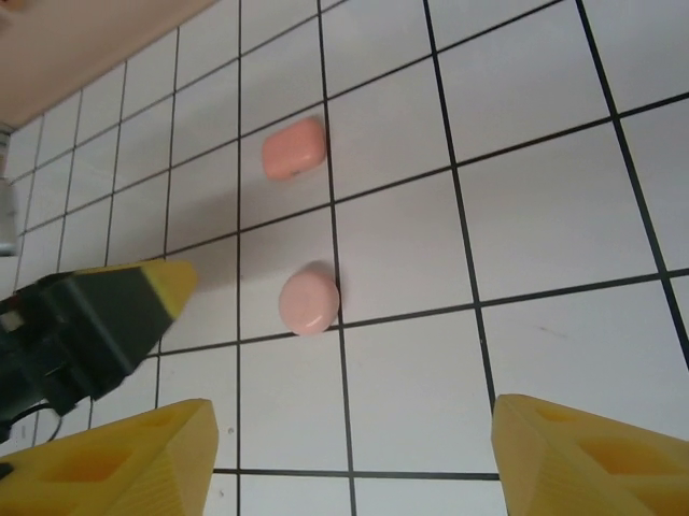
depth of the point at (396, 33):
35.3 centimeters
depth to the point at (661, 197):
23.5 centimeters
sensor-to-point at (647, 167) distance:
24.2 centimeters
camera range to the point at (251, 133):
41.1 centimeters
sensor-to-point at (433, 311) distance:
28.4 centimeters
